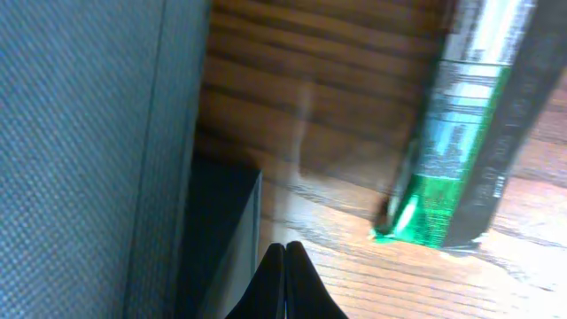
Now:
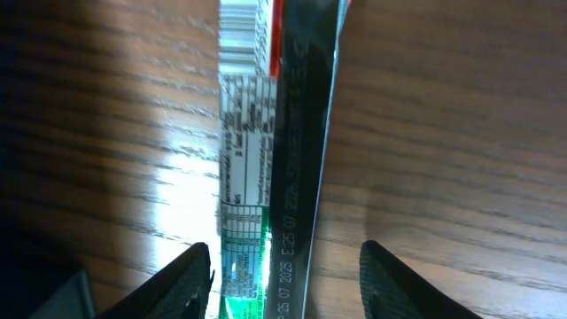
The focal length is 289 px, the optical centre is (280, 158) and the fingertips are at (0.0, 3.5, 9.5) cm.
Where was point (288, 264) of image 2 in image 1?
[509, 138]
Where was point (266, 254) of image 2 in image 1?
[486, 127]
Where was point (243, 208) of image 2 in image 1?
[479, 68]
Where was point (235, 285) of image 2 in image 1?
[439, 163]
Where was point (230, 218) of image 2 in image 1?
[460, 80]
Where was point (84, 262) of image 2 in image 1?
[258, 162]
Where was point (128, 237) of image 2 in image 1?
[298, 129]
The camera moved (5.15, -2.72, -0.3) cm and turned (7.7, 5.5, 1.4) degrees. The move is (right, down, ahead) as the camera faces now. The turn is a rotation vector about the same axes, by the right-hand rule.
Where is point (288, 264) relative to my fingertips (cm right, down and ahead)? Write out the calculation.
Match in image 1: (509, 138)
Lens distortion: small
Without the rotation = (509, 138) rotated by (-7.7, -5.5, -1.4) degrees = (467, 172)
Disparity in x = 467 - 288 = 179 px
Pixels from centre = 467 - 280 = 187 px
Depth = (focal length × move right - pixels from centre × move ahead) / disparity = (289 × 5.15 - 187 × (-0.3)) / 179 = (1488.35 - (-56.1)) / 179 = 1544.45 / 179 = 8.6 cm
Right of the camera = (x - centre x) × depth / focal length = (288 - 280) × 8.6 / 289 = 0.2 cm
Down from the camera = (y - centre y) × depth / focal length = (264 - 158) × 8.6 / 289 = 3.2 cm
From the fingertips = (right, down, depth) - fingertips = (0.2, 3.2, 8.6) - (0.0, 3.5, 9.5) = (0.2, -0.3, -0.9) cm
Would closing now pinch that exact spot? yes
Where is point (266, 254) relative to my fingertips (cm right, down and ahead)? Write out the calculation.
Match in image 1: (486, 127)
Lens distortion: small
Without the rotation = (486, 127) rotated by (-7.7, -5.5, -1.4) degrees = (445, 162)
Disparity in x = 445 - 266 = 179 px
Pixels from centre = 445 - 280 = 165 px
Depth = (focal length × move right - pixels from centre × move ahead) / disparity = (289 × 5.15 - 165 × (-0.3)) / 179 = (1488.35 - (-49.5)) / 179 = 1537.85 / 179 = 8.6 cm
Right of the camera = (x - centre x) × depth / focal length = (266 - 280) × 8.6 / 289 = -0.4 cm
Down from the camera = (y - centre y) × depth / focal length = (254 - 158) × 8.6 / 289 = 2.9 cm
From the fingertips = (right, down, depth) - fingertips = (-0.4, 2.9, 8.6) - (0.0, 3.5, 9.5) = (-0.4, -0.6, -0.9) cm
Would closing now pinch that exact spot? yes
